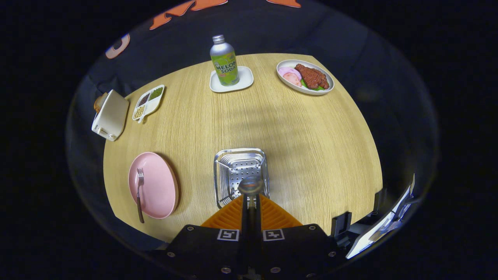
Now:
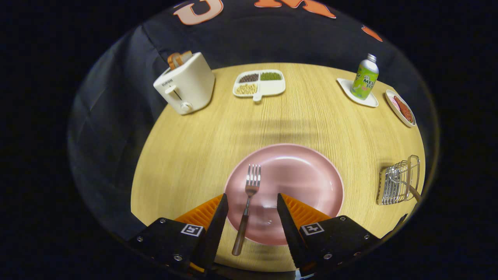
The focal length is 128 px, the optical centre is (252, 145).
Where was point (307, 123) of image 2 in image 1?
[166, 130]
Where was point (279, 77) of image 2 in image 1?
[160, 92]
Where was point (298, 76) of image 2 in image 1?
[178, 83]
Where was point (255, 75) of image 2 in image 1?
[147, 95]
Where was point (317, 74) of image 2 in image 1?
[197, 73]
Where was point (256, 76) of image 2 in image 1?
[147, 96]
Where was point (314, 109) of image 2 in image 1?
[173, 116]
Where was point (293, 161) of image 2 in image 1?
[154, 163]
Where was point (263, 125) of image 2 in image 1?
[144, 140]
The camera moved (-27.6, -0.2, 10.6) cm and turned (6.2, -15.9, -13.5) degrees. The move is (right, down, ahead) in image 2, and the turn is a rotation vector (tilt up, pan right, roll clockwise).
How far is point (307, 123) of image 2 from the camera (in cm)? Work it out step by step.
Match in image 1: (166, 130)
Lens distortion: too large to triangulate
Depth ~ 27.3 cm
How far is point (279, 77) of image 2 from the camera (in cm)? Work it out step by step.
Match in image 1: (160, 92)
Lens distortion: too large to triangulate
Depth ~ 36.4 cm
